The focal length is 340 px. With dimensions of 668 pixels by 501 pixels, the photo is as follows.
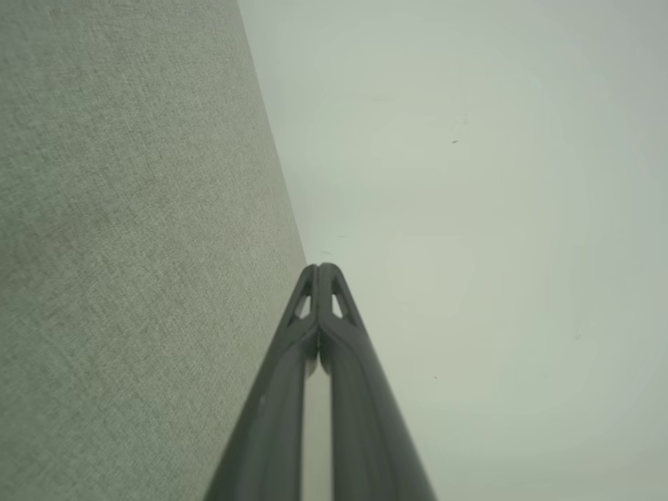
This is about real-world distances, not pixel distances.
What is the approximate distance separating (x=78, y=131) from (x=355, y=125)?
1.288 feet

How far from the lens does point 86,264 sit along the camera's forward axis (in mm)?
149

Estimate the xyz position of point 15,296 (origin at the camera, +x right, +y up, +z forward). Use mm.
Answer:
(-123, -17, 118)

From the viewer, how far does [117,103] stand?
0.181 meters

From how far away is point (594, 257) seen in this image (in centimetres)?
52.3

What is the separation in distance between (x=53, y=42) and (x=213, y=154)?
0.471ft

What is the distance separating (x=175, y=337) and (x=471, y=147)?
0.451 m

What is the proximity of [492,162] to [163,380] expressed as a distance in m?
0.484

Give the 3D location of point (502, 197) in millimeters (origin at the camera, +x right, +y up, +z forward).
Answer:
(245, 76, 503)

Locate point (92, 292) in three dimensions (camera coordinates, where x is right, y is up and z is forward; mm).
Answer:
(-115, -20, 150)

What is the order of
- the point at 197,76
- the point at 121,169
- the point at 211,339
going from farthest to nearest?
the point at 197,76 > the point at 211,339 > the point at 121,169

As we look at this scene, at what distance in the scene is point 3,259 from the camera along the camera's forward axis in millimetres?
115

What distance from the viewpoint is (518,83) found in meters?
0.451

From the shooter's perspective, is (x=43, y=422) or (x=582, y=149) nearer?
(x=43, y=422)

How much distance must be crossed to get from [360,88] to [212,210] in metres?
0.321

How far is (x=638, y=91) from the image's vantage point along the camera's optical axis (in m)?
0.427

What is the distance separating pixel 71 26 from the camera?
15.7cm

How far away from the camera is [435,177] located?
502mm

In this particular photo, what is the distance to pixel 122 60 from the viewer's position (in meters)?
0.191

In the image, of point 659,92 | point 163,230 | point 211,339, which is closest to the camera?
point 163,230

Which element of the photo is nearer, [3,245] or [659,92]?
[3,245]

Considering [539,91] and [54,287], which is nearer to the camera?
[54,287]
